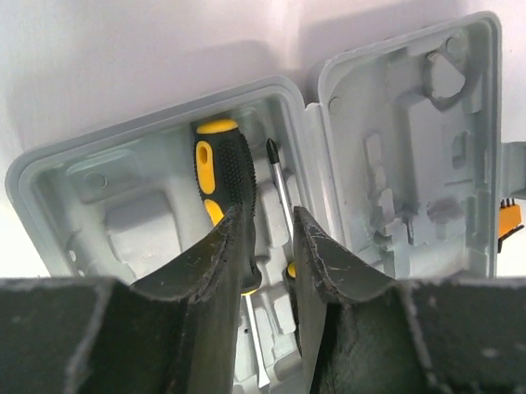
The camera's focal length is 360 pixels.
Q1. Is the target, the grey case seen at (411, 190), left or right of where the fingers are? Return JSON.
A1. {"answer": "right"}

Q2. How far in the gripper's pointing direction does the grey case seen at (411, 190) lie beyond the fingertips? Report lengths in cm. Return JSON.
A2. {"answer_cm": 5.0}

